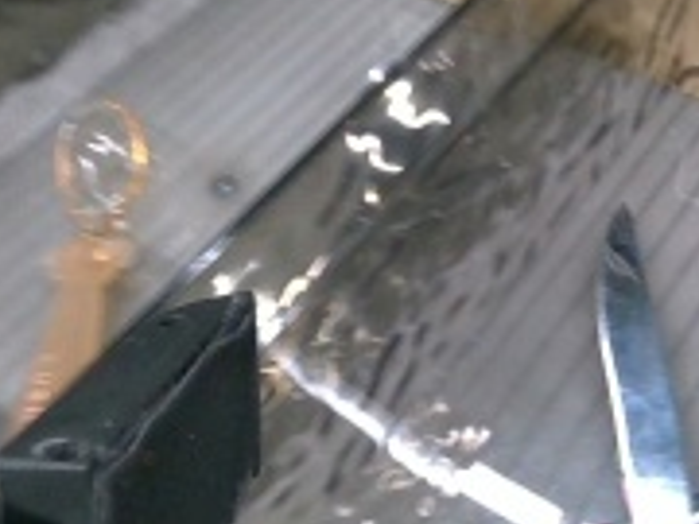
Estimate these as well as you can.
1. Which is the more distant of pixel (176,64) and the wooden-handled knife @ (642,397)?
pixel (176,64)
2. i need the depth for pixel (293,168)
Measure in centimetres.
17.5
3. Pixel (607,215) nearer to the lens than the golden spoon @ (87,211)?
yes
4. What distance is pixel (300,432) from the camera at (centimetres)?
18.3
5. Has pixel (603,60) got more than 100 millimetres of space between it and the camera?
yes
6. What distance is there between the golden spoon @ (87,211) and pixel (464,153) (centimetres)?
14.5
